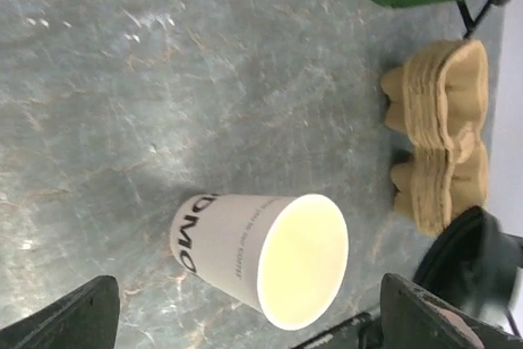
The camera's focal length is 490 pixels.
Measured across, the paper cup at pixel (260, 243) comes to 7cm.
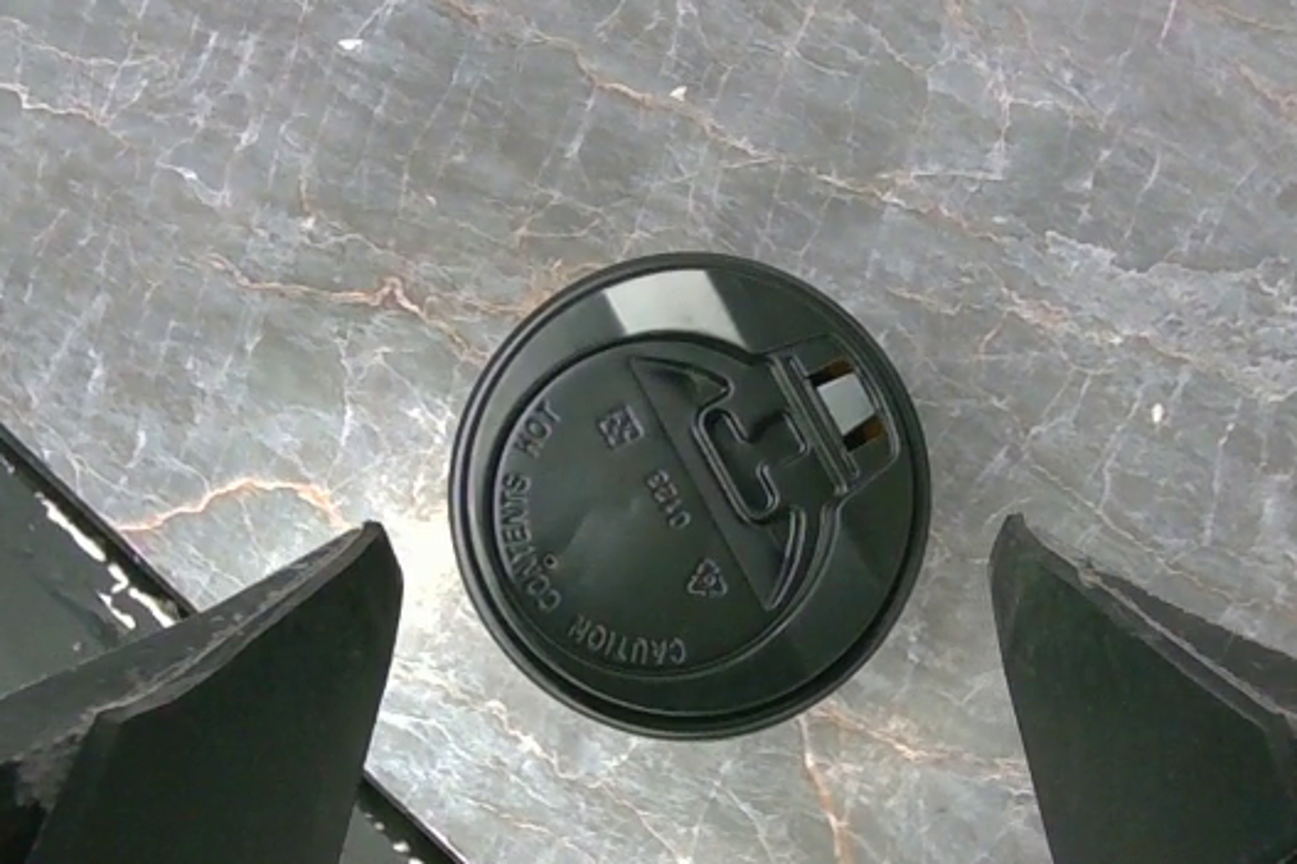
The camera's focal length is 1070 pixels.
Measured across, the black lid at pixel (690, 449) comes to 9cm.
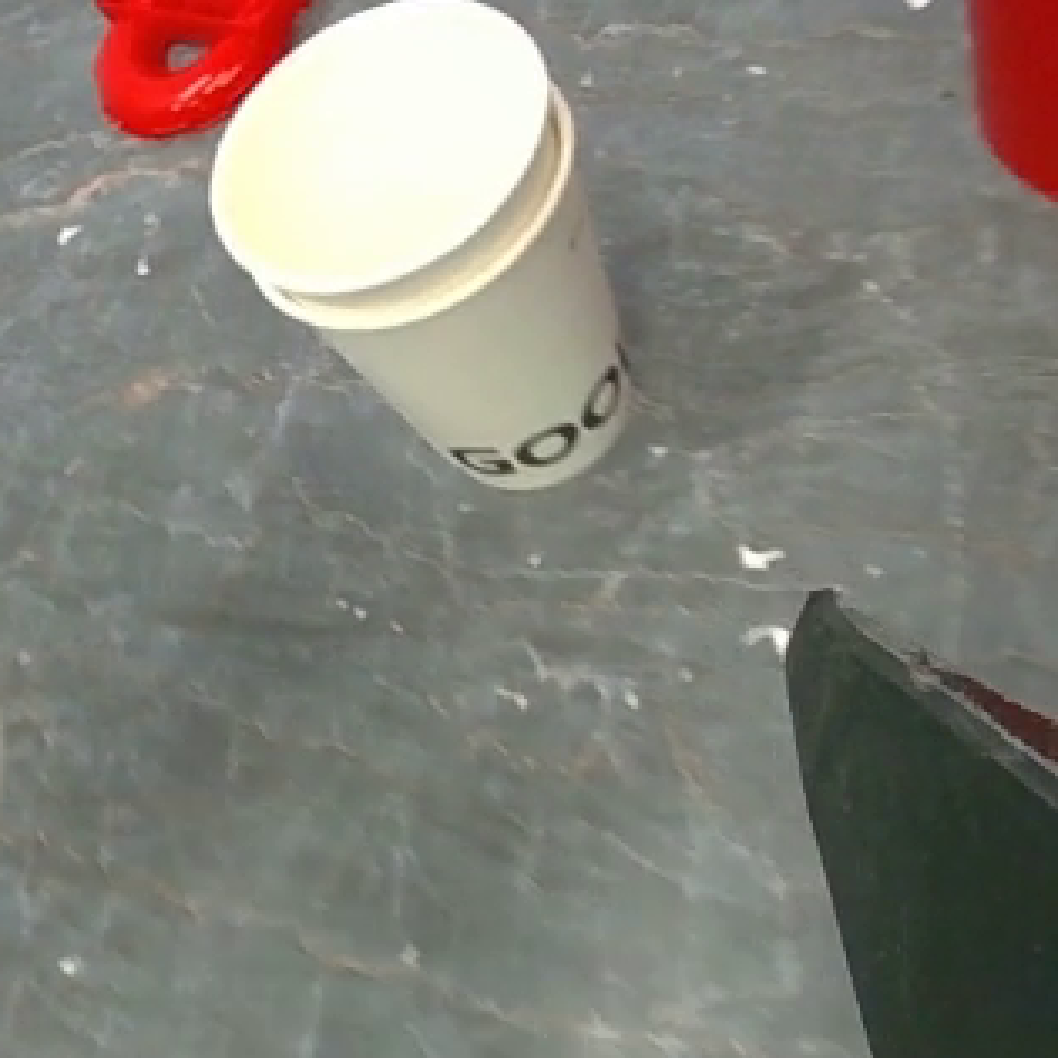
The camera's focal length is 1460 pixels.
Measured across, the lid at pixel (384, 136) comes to 9cm.
